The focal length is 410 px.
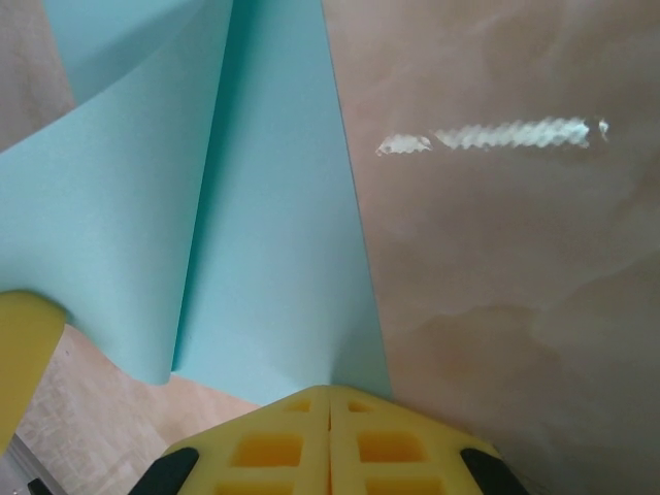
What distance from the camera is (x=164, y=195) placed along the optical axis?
0.269 ft

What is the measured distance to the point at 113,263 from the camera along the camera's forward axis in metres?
0.09

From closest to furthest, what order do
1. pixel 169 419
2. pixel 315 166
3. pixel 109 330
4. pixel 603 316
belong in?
pixel 603 316 < pixel 315 166 < pixel 109 330 < pixel 169 419

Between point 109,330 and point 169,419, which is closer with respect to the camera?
point 109,330

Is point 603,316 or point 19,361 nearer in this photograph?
point 603,316

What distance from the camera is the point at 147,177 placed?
0.254 ft

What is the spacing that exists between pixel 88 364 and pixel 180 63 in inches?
7.33

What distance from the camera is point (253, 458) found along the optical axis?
0.07 metres

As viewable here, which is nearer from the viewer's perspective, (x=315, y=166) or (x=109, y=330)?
(x=315, y=166)

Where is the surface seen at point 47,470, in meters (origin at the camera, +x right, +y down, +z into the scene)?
(-0.262, 0.203, 0.373)

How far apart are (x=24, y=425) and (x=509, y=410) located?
0.47 metres

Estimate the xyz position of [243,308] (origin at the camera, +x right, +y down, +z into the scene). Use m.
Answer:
(-0.022, 0.014, 0.102)

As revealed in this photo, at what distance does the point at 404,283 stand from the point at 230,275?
0.05 meters

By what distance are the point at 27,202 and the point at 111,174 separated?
0.059 ft

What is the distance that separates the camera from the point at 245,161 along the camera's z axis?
0.09 m

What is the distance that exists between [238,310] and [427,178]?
61 mm

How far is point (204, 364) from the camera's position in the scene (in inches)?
4.91

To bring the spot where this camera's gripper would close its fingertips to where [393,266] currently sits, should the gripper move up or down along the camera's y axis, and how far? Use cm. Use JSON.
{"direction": "up", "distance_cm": 3.3}

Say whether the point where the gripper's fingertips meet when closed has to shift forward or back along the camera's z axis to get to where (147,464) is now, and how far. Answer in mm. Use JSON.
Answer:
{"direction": "forward", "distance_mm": 96}

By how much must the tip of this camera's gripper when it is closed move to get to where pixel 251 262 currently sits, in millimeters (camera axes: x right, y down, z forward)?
(-19, -33, 1)

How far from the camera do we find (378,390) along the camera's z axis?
0.275 ft

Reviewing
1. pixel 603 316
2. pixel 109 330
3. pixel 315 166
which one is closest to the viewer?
pixel 603 316

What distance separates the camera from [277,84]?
0.07 m

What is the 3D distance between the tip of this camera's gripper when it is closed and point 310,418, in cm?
2.1

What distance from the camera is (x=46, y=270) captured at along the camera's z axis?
0.09 meters

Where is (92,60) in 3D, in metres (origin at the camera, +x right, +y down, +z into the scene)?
(-0.068, -0.055, 0.115)

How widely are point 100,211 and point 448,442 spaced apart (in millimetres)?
76
